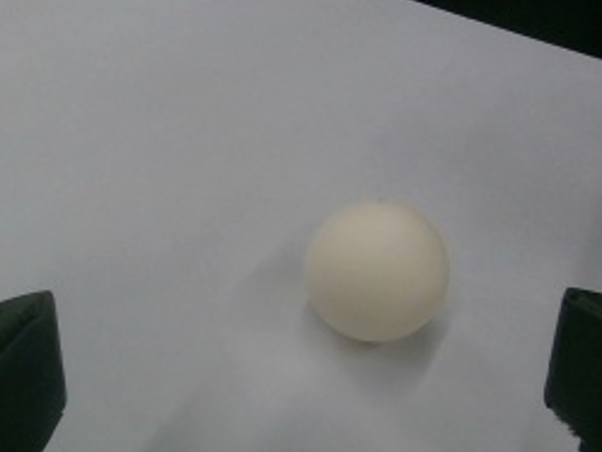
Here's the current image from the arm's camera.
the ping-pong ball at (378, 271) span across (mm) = 38
